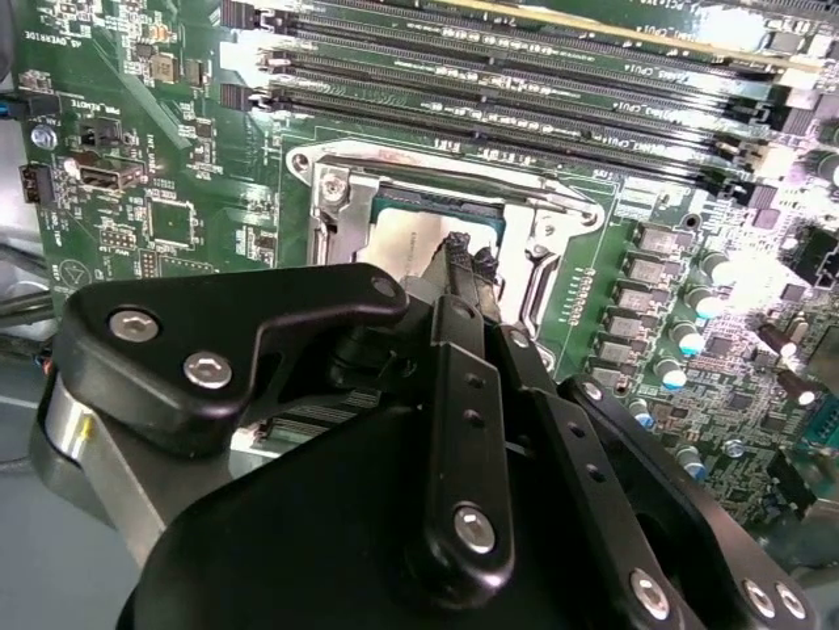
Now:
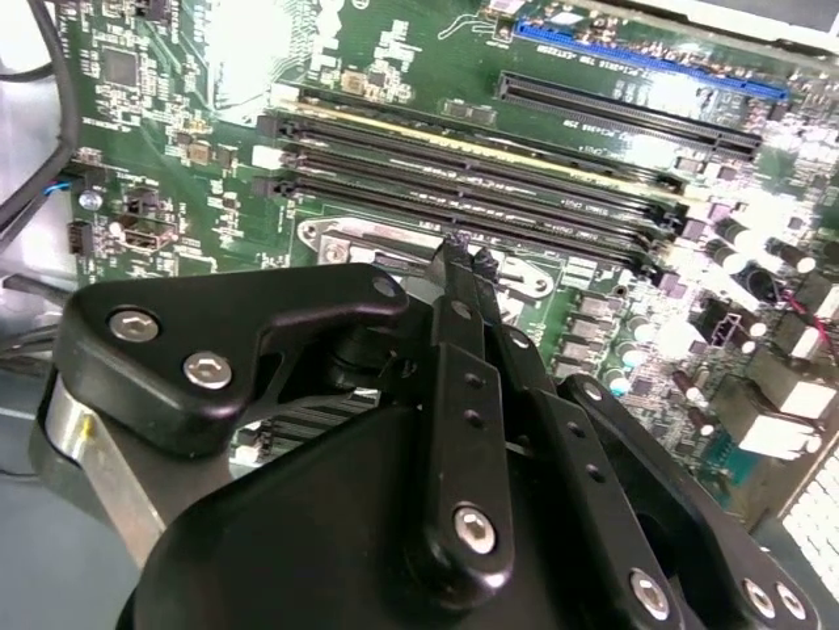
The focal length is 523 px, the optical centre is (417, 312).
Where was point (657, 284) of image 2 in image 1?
[745, 202]
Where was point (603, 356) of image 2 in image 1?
[669, 307]
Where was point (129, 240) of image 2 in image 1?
[87, 180]
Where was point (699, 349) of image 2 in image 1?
[794, 295]
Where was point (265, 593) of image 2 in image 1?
on the gripper
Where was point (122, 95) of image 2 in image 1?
[67, 1]
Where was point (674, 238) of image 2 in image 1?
[767, 142]
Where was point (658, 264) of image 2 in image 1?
[745, 177]
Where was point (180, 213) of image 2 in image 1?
[148, 147]
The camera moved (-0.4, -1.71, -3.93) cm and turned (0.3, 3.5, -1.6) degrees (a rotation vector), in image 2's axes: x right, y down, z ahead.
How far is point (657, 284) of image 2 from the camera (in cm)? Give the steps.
Same point in image 1: (745, 202)
Lens distortion: small
Without the rotation = (745, 202) rotated by (-0.3, -3.5, 1.6) degrees = (705, 217)
Parallax in y = 217 - 284 = -67 px
Pixels from centre = 217 - 312 = -95 px
Depth = (focal length * move down - pixels from centre * move ahead) / parallax = (523 * (-1.71) - (-95) * (-3.93)) / (-67) = (-894.33 - 373.35) / (-67) = -1267.68 / (-67) = 18.9 cm
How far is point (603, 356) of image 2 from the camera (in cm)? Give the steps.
Same point in image 1: (669, 307)
Lens distortion: small
Without the rotation = (669, 307) rotated by (-0.3, -3.5, 1.6) degrees = (631, 316)
Parallax in y = 316 - 356 = -40 px
Pixels from centre = 316 - 312 = 4 px
Depth = (focal length * move down - pixels from centre * move ahead) / parallax = (523 * (-1.71) - 4 * (-3.93)) / (-40) = (-894.33 - (-15.72)) / (-40) = -878.61 / (-40) = 22.0 cm
